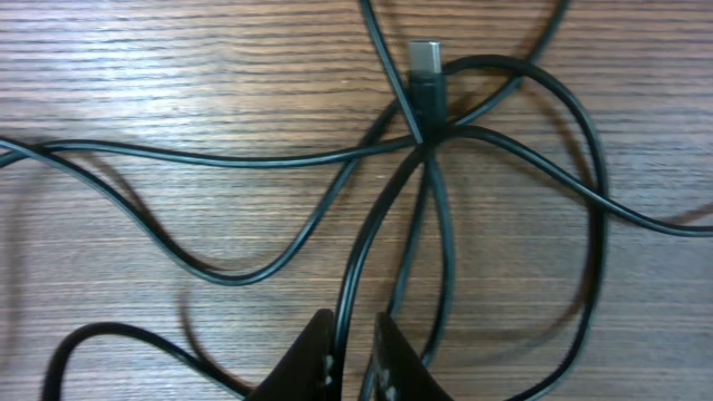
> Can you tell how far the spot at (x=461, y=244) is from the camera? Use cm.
12.1 cm
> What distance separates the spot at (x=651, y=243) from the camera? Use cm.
12.0 cm
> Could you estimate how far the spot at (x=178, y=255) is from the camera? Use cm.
12.1 cm
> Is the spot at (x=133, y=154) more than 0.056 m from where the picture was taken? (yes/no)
yes
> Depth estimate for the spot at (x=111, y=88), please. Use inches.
4.5 in
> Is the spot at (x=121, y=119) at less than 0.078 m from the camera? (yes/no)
no
